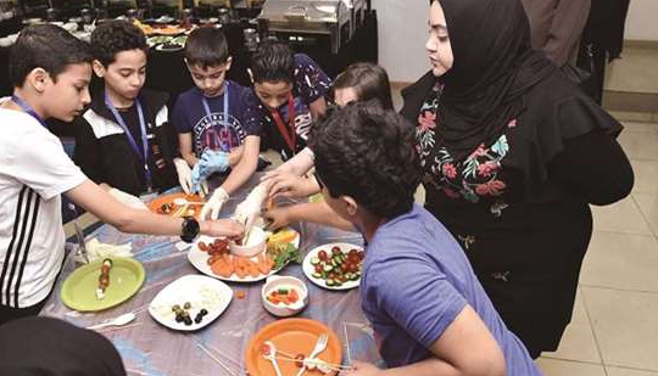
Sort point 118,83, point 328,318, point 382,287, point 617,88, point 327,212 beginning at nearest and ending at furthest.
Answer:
point 382,287, point 328,318, point 327,212, point 118,83, point 617,88

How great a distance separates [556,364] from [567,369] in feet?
0.15

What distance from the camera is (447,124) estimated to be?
1.51 m

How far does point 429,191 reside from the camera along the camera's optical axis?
164cm

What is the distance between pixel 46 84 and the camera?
4.98 ft

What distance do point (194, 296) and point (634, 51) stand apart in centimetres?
658

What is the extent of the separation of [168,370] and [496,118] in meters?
1.08

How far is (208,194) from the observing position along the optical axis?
6.82 feet

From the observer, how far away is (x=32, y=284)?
5.22ft

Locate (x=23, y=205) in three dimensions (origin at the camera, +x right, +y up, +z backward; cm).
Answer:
(-94, -5, -154)

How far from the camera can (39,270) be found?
1.60 m

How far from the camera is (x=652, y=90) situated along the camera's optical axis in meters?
5.26

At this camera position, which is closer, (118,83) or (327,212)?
(327,212)

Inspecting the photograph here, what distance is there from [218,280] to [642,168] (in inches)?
141

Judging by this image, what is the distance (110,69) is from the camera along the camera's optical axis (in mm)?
2175

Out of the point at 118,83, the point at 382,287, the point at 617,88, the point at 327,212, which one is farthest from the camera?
the point at 617,88

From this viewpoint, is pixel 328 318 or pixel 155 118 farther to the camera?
pixel 155 118

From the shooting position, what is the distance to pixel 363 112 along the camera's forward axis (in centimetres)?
110

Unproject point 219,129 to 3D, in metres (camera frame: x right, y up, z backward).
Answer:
(-0.52, 0.28, -2.40)

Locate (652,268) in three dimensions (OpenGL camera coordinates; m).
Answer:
(1.79, -0.45, -2.88)

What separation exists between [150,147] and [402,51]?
3514 mm

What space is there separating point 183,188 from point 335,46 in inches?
88.8

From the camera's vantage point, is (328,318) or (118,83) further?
(118,83)
